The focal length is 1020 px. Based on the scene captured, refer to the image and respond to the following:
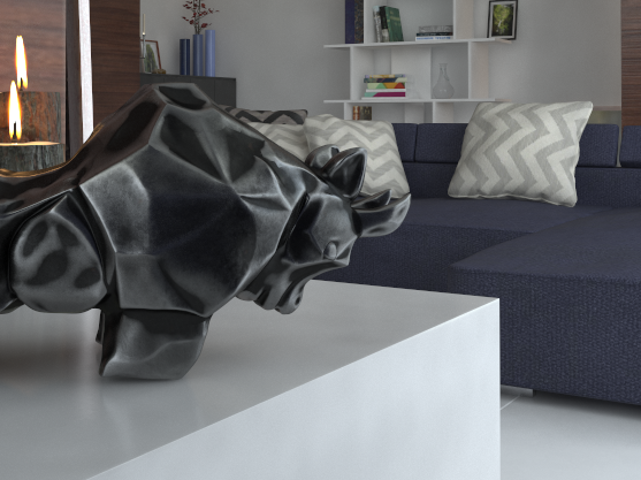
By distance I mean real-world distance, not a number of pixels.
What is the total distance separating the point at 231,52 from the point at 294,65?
535 millimetres

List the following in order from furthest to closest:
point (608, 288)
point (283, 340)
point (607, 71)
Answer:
1. point (607, 71)
2. point (608, 288)
3. point (283, 340)

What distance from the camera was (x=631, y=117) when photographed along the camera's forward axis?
4816 mm

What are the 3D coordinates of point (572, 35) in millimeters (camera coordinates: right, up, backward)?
(1502, 1220, -6053)

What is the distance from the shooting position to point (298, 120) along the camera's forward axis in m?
4.53

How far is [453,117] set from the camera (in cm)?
647

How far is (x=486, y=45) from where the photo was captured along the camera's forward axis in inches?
246

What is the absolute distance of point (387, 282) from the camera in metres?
3.41

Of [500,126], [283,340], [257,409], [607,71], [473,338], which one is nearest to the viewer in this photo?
[257,409]

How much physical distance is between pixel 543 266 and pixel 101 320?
1936 mm

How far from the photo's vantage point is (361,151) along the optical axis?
0.54m

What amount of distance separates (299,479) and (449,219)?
289 cm

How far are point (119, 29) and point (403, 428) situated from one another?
570 centimetres

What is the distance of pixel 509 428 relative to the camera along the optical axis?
2.17 meters

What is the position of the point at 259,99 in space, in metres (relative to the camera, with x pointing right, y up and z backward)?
(-0.43, 1.00, -7.17)

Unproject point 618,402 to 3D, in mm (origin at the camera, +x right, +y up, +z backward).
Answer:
(660, -353, -2381)

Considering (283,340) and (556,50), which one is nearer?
(283,340)

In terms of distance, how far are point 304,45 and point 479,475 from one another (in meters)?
6.39

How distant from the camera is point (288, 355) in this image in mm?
575

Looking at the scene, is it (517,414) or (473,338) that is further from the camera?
(517,414)

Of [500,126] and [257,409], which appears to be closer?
[257,409]

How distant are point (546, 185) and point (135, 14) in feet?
10.8

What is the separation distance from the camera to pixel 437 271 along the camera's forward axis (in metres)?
3.32
